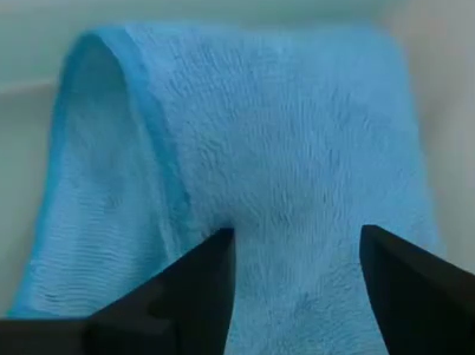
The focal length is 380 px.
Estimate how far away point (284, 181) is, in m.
0.121
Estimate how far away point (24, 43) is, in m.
0.141
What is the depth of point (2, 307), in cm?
14.3
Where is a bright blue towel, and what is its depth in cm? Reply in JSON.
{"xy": [229, 126], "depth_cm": 11.0}
